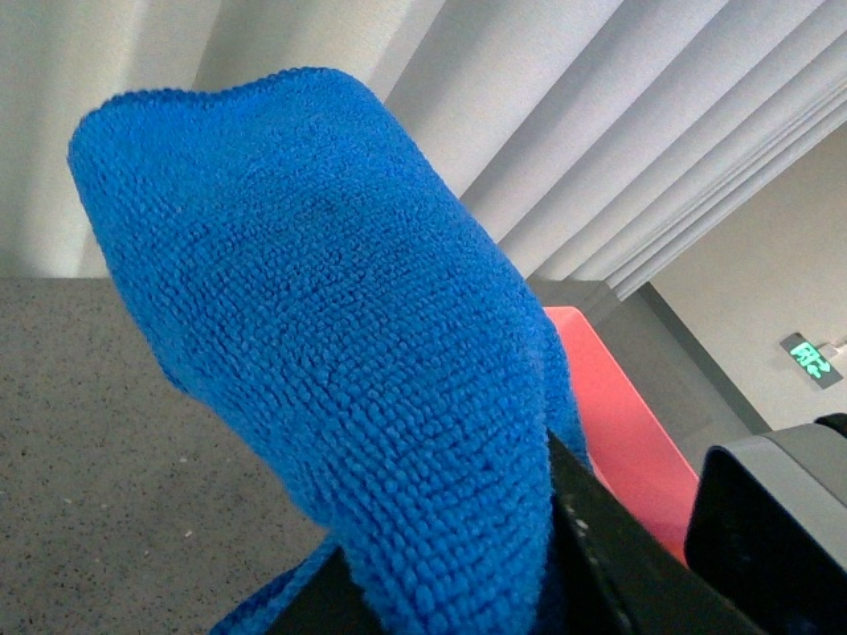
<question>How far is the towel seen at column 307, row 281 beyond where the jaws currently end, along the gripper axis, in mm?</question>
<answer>7 mm</answer>
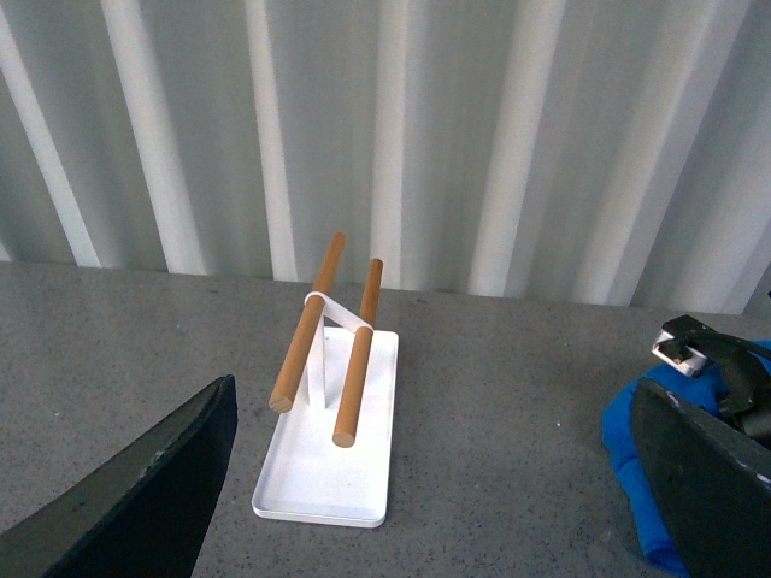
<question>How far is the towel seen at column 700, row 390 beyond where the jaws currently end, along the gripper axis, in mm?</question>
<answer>183 mm</answer>
